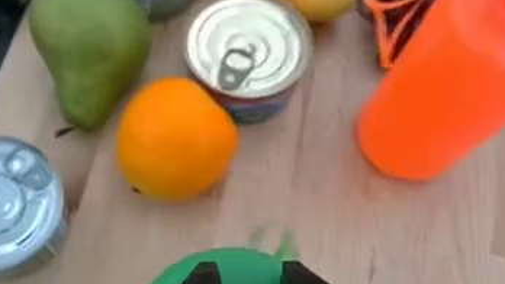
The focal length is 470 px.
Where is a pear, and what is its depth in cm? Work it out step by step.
Position in the image: (87, 19)
Endpoints: (45, 64), (148, 24)
Apparent size = sqrt((148 - 45)^2 + (64 - 24)^2) = 110 px
Physical size: about 7.3 cm
Depth = focal length * physical size / apparent size = 470 * 7.3 / 110 = 31.2 cm
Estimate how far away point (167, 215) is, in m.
0.317
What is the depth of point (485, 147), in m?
0.339
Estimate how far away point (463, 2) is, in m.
0.215
